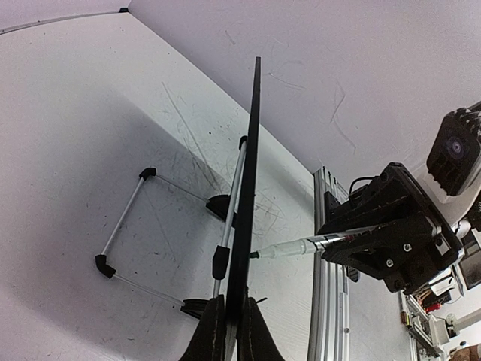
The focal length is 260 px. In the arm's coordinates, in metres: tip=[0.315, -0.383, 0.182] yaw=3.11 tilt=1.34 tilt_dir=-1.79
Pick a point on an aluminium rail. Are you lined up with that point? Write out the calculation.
Aluminium rail: at (331, 301)
Going straight down, the gripper lands at: (117, 341)
Error right in the image ~ 0.360 m
Error up in the image ~ 0.118 m
Image right, in the arm's axes = (cos(yaw), sin(yaw)) = (cos(3.11), sin(3.11)) = (-1.000, 0.032)
Image up, in the arm's axes = (-sin(yaw), cos(yaw)) = (-0.032, -1.000)
Move = error right * image right + error up * image up = 0.360 * (-1.000, 0.032) + 0.118 * (-0.032, -1.000) = (-0.364, -0.106) m
Target = tip + move = (0.315, -0.383) + (-0.364, -0.106) = (-0.049, -0.489) m
Length of the move = sqrt((-0.364)**2 + (-0.106)**2) = 0.379 m
Lined up (within 0.02 m)? 0.379 >= 0.02, so no
